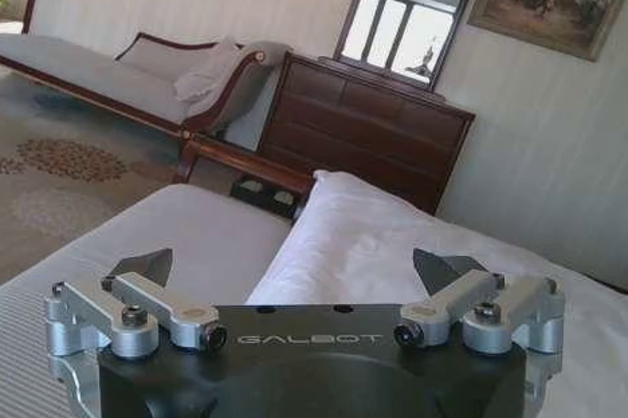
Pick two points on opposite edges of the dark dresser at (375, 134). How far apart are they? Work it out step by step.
Real size ≈ 112.6 cm
Opposite edges: (274, 101), (455, 160)
Apparent size = √((455 - 274)² + (160 - 101)²) = 190 px
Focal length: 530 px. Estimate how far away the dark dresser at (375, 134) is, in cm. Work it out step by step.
Distance = focal length · real size / apparent size = 530 · 112.6 / 190 = 314.1 cm
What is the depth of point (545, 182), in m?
3.417
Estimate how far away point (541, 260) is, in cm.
158.3
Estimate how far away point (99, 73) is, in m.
3.326
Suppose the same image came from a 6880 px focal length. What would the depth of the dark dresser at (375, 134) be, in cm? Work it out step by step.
Distance = focal length · real size / apparent size = 6880 · 112.6 / 190 = 4077.3 cm
